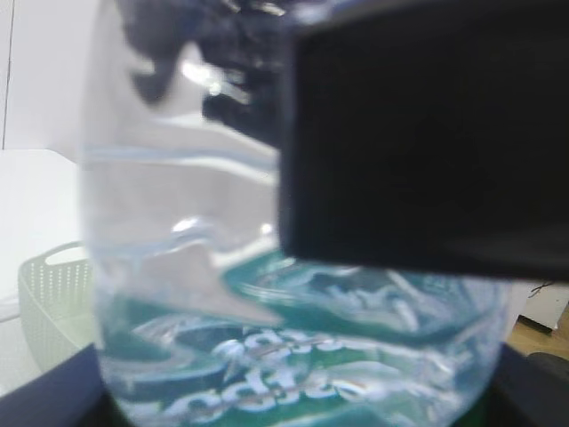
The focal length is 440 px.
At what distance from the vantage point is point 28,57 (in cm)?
98.6

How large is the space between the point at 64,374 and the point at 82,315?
1.825ft

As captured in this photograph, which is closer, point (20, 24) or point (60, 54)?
point (20, 24)

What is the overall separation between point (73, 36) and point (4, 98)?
0.700 ft

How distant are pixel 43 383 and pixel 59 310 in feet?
1.794

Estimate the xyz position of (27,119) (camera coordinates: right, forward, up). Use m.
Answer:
(-0.607, 1.041, 0.187)

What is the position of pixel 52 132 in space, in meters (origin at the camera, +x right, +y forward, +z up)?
(-0.581, 1.102, 0.167)

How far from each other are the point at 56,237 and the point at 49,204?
0.134m

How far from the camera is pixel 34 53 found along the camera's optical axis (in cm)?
99.4

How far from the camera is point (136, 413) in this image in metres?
0.087

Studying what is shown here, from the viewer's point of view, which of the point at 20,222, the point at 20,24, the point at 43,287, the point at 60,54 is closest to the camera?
the point at 43,287

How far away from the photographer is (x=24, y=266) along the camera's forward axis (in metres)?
0.497

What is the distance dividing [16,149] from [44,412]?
1.163 meters

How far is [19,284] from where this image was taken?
1.568 feet

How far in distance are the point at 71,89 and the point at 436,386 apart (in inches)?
46.84

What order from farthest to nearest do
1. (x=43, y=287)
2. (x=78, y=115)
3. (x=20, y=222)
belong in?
1. (x=78, y=115)
2. (x=20, y=222)
3. (x=43, y=287)

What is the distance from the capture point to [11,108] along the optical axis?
3.290ft

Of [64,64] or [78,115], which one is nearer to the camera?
[64,64]

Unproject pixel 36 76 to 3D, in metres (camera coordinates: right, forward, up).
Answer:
(-0.571, 1.017, 0.283)

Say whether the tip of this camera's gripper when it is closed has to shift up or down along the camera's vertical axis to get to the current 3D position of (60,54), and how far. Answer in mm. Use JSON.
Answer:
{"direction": "up", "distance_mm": 371}

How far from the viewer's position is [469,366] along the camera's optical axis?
0.264 ft

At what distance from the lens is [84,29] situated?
1.059m

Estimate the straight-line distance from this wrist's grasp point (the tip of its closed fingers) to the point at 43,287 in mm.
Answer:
508

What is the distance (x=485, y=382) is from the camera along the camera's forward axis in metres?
0.074

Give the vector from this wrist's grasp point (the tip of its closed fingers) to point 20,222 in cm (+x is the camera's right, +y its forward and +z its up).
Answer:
(-44.7, 62.3, -0.9)

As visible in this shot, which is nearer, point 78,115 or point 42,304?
point 42,304
